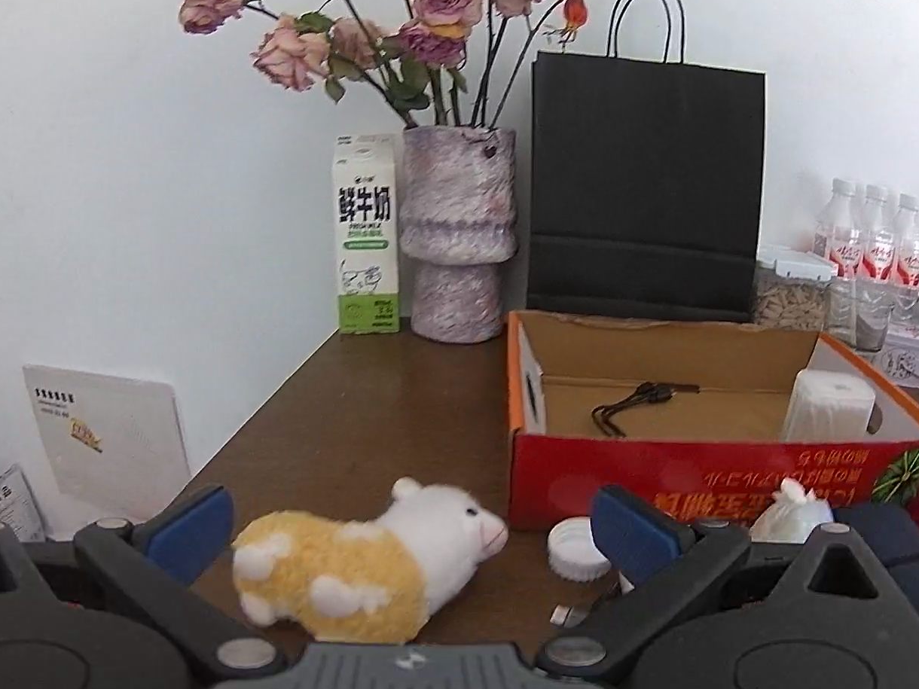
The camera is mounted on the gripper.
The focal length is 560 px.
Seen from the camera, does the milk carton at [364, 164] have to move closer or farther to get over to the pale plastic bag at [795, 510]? closer
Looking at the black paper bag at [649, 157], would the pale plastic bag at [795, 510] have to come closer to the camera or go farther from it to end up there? farther
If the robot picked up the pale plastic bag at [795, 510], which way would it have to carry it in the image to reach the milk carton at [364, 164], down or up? up
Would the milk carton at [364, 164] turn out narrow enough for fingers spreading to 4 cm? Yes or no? no
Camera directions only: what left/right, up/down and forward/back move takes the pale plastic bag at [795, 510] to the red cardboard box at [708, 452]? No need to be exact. 3 cm to the left, 2 cm up, 5 cm forward
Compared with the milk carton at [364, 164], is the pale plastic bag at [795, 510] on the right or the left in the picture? right
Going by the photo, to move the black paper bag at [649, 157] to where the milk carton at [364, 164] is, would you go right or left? left
